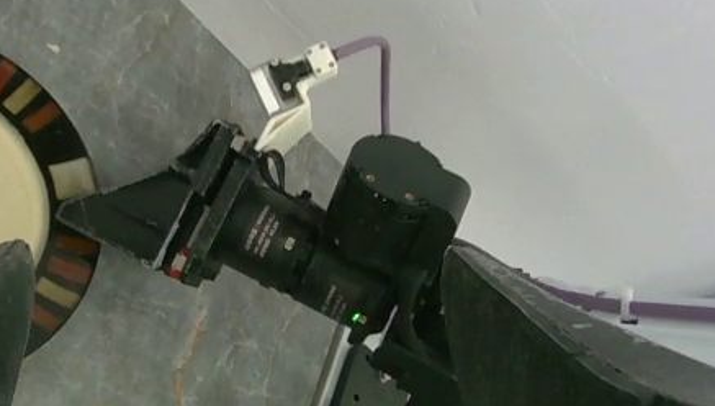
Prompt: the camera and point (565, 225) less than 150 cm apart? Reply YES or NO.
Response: YES

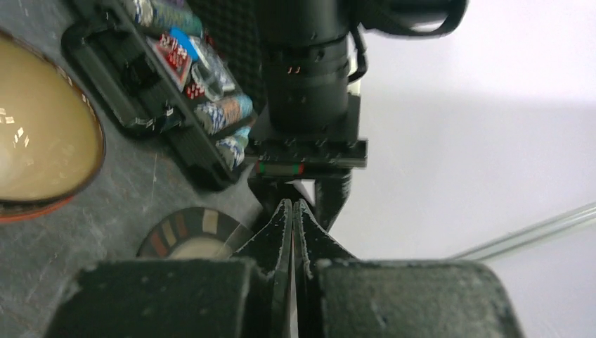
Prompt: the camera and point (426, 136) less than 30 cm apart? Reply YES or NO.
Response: NO

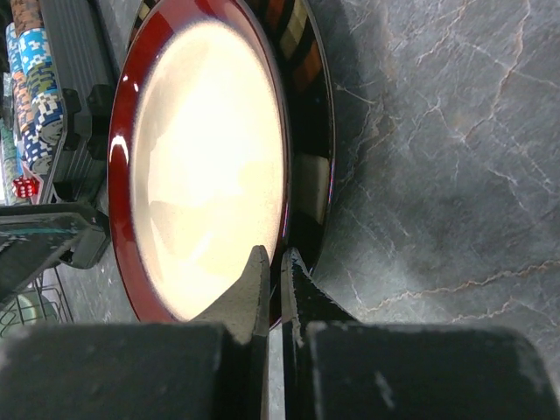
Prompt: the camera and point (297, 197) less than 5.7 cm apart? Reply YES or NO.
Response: NO

